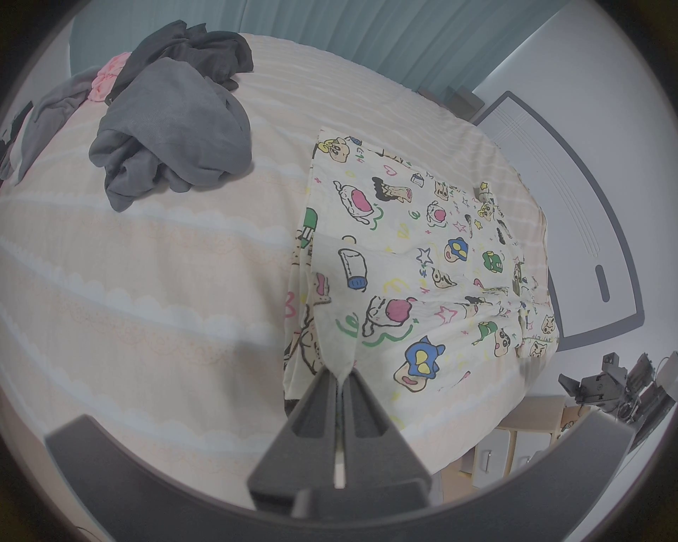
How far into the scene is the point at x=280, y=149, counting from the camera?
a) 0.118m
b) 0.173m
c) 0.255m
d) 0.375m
b
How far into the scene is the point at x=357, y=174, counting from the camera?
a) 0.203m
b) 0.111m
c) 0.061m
a
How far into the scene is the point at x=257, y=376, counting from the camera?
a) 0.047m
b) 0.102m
b
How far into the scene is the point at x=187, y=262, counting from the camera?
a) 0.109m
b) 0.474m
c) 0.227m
a
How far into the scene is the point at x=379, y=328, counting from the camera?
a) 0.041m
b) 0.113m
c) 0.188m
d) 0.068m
b
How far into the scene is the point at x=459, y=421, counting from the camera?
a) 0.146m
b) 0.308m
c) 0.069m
a
